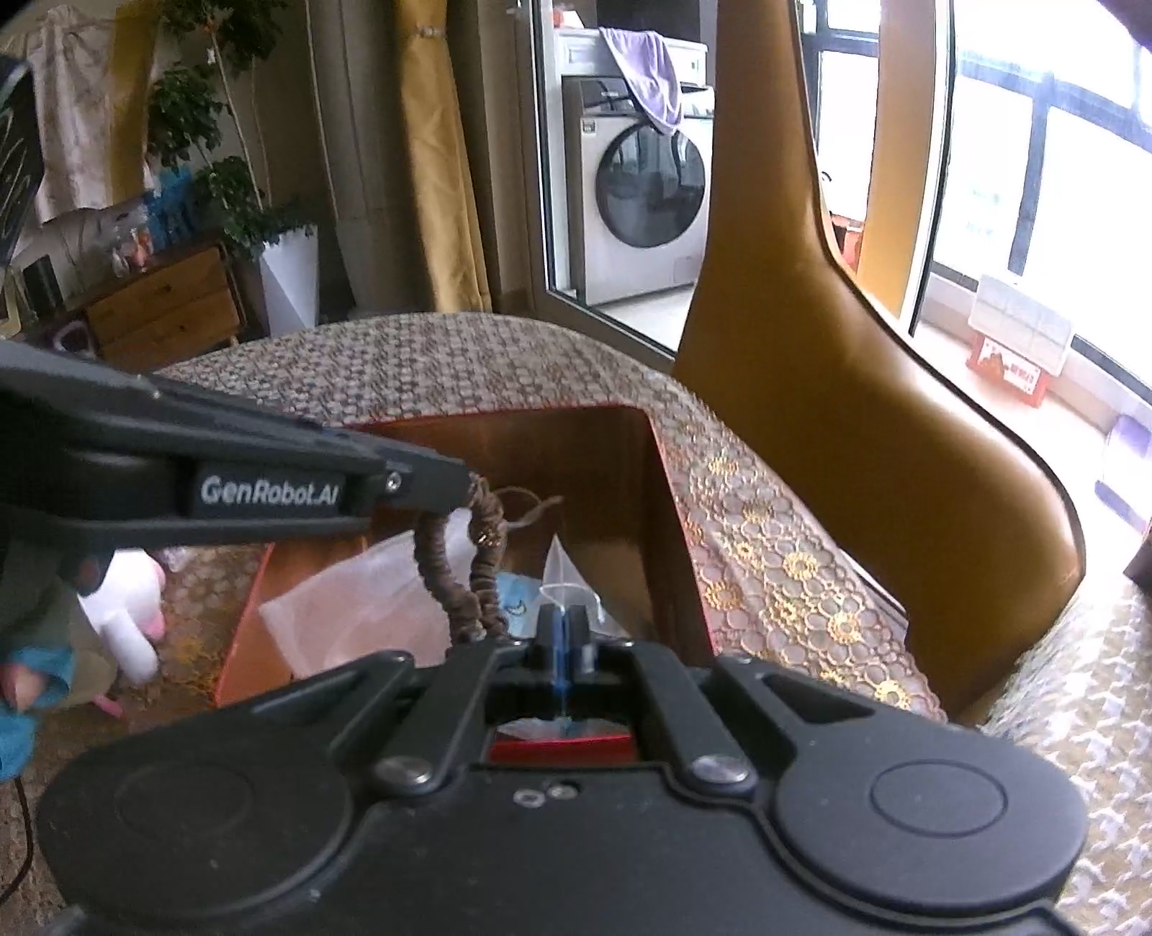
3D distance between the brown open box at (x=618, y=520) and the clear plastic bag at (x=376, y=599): 13.8cm
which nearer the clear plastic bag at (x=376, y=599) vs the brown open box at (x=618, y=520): the clear plastic bag
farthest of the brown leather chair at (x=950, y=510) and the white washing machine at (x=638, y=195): the white washing machine
